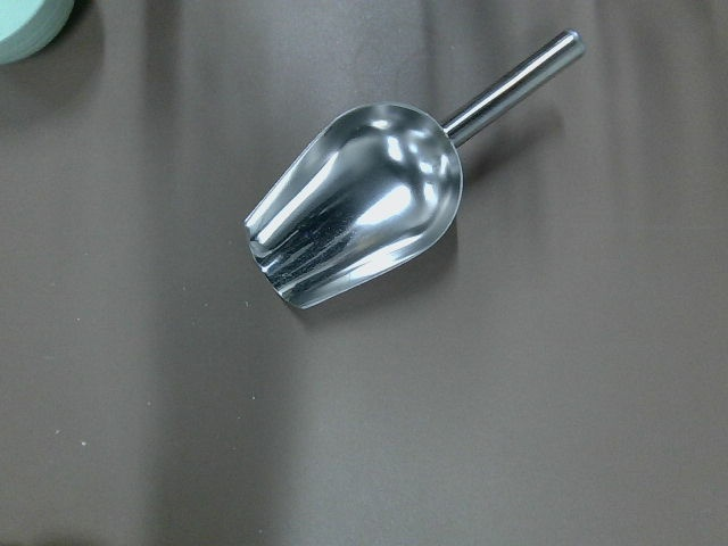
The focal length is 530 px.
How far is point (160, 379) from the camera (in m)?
0.351
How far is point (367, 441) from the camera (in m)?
0.344
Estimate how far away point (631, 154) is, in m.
0.350
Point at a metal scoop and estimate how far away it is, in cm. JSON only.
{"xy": [367, 198], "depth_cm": 32.7}
